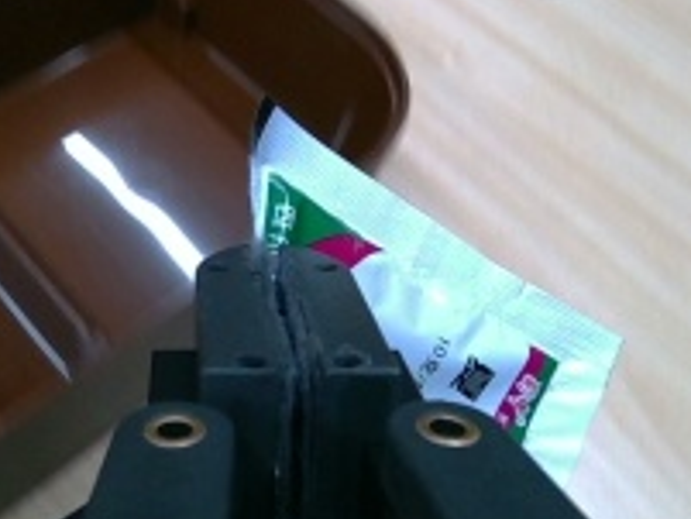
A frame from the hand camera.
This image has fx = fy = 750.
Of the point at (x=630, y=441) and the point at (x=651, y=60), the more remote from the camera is the point at (x=651, y=60).
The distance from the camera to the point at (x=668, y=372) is 28 cm.
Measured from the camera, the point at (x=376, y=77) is 24 cm away.
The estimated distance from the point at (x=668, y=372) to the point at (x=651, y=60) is 16 cm.
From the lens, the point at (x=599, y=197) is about 31 cm away.
